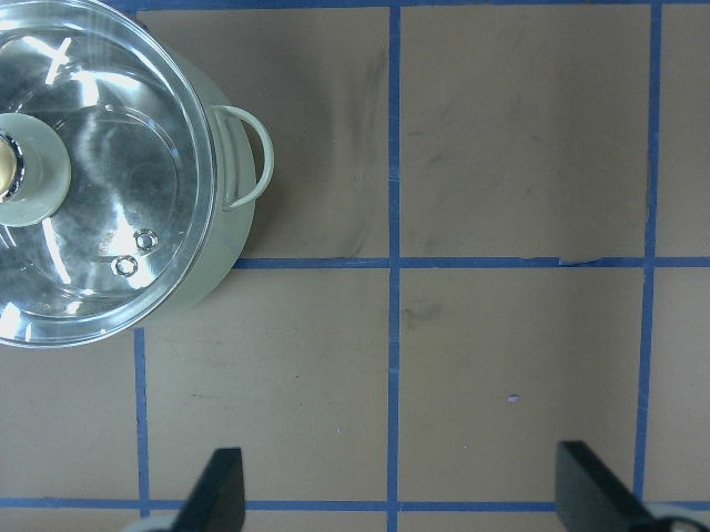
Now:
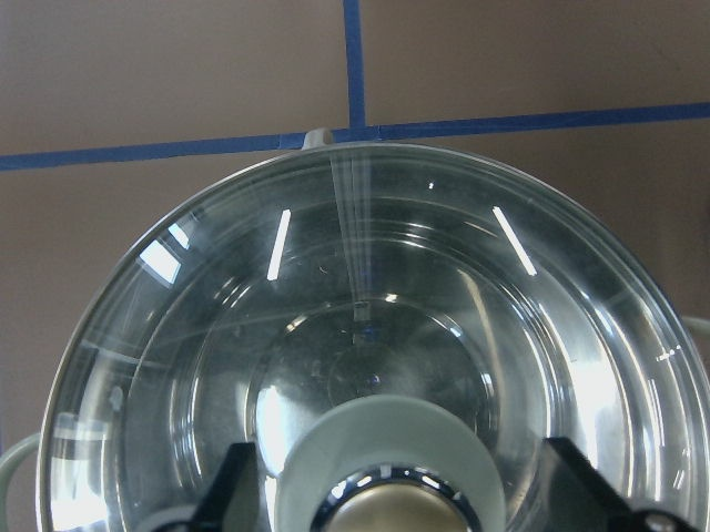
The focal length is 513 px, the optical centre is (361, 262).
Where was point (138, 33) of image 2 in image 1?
out of view
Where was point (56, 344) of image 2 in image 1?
out of view
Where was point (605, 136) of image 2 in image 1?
[299, 16]
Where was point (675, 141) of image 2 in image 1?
[347, 22]
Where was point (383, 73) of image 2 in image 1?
out of view
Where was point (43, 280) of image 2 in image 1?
out of view
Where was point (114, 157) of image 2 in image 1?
out of view
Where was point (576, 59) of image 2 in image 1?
out of view
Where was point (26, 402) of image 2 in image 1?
out of view
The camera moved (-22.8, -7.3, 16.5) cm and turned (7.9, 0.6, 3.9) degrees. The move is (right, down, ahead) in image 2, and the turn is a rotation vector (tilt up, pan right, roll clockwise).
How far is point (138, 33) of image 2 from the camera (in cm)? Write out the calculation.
Same point in image 1: out of view, so can't triangulate
Depth by eye ~ 32.9 cm
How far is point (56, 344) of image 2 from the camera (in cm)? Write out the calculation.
Same point in image 1: out of view, so can't triangulate
Depth by eye ~ 31.8 cm
